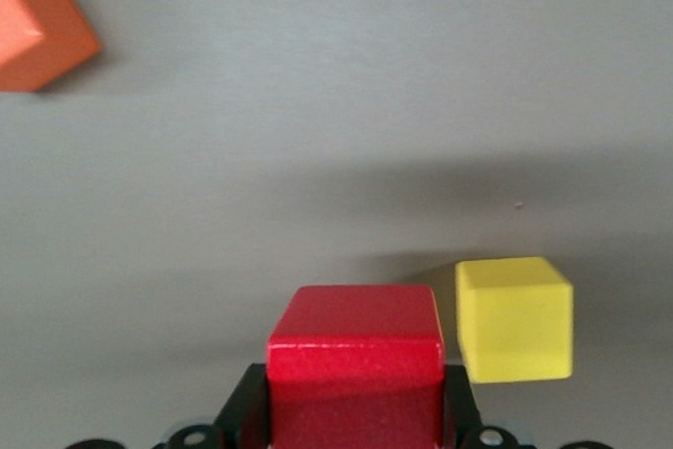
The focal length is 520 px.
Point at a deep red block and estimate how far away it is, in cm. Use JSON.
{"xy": [355, 383], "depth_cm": 14.4}
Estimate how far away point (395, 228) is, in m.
0.291
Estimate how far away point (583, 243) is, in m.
0.293
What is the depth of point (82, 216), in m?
0.288
